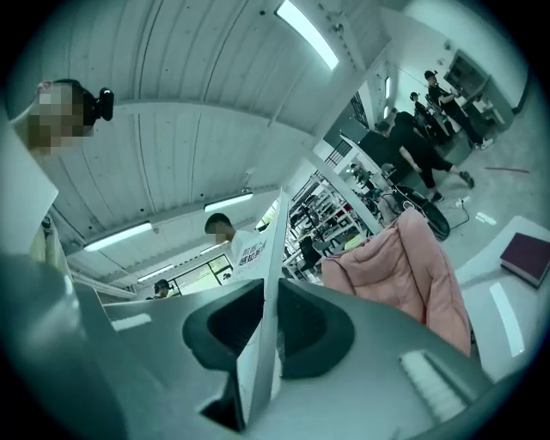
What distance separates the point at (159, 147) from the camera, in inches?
49.2 in
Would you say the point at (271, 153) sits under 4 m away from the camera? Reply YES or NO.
YES
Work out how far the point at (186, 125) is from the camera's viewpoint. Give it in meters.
1.269 m
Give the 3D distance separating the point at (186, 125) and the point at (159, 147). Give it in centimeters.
45.3 cm
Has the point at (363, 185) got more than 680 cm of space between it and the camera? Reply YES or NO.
NO
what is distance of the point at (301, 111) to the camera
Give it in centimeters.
214.5 cm
